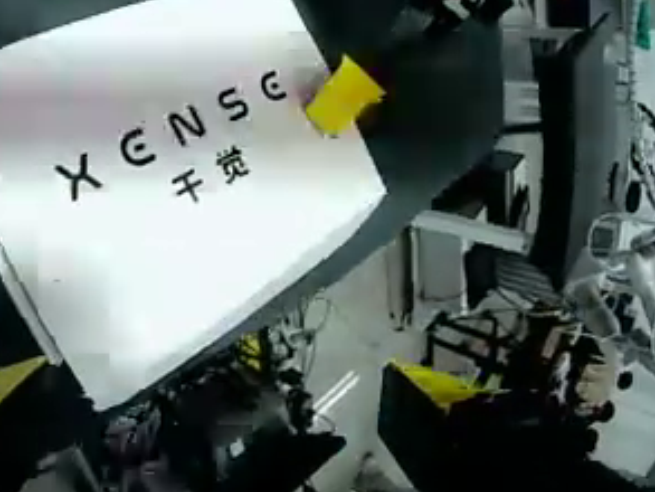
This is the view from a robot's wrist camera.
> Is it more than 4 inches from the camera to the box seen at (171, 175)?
Yes
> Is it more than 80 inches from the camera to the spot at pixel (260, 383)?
No
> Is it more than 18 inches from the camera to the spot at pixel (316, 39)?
No
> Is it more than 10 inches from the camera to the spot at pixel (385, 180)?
Yes
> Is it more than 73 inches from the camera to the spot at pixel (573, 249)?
No
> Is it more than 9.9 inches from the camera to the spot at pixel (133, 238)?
No
